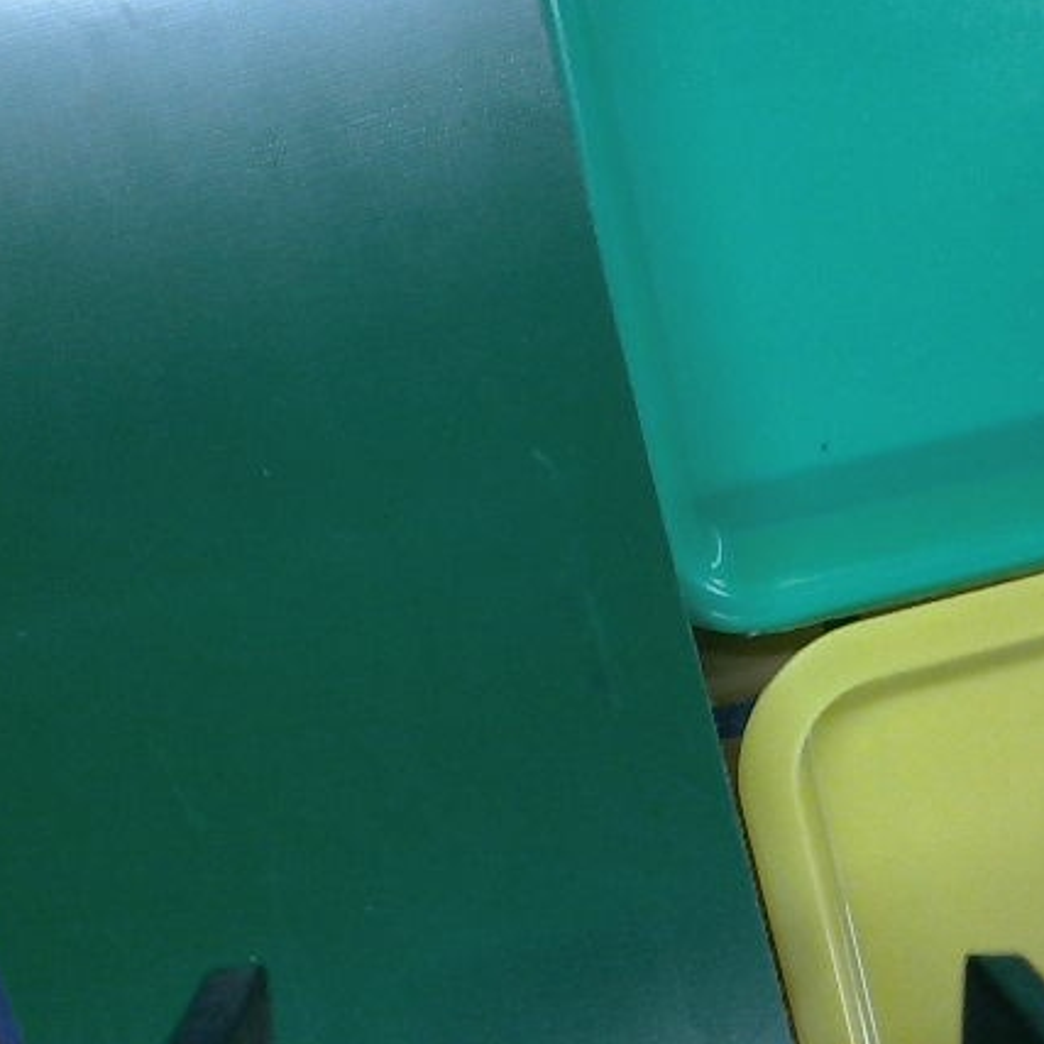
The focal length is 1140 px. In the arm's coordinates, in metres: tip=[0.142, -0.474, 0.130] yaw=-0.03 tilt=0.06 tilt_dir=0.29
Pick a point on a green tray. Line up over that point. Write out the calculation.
Green tray: at (952, 257)
Where the gripper would land: (567, 837)
Gap right in the image: about 0.103 m
Gap up in the image: about 0.123 m
Image right, in the arm's axes = (cos(yaw), sin(yaw)) = (cos(-0.03), sin(-0.03)) = (1.000, -0.030)
Image up, in the arm's axes = (-sin(yaw), cos(yaw)) = (0.030, 1.000)
Move = gap right * image right + gap up * image up = 0.103 * (1.000, -0.030) + 0.123 * (0.030, 1.000) = (0.107, 0.120) m
New position = tip + move = (0.142, -0.474) + (0.107, 0.120) = (0.249, -0.354) m
Distance to move = sqrt(0.107^2 + 0.120^2) = 0.161 m
Already lined up (within 0.02 m)? 0.161 >= 0.02, so no
